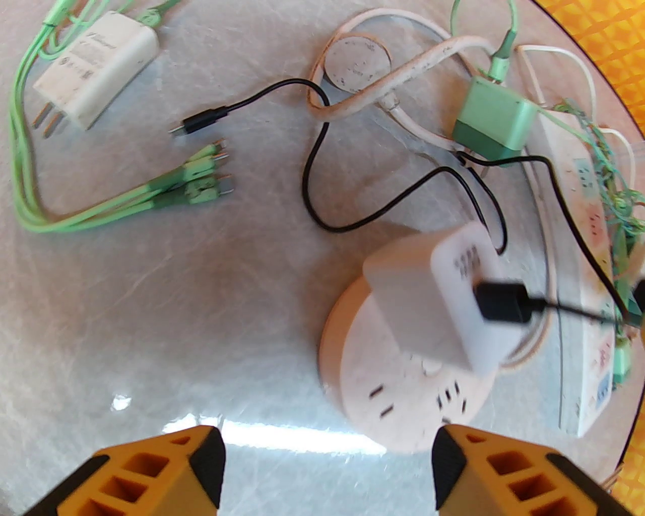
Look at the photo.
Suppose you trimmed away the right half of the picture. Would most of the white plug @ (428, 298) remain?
no
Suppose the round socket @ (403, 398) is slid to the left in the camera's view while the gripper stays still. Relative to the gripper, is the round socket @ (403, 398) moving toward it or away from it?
toward it
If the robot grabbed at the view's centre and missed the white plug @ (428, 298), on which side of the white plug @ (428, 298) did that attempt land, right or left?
left
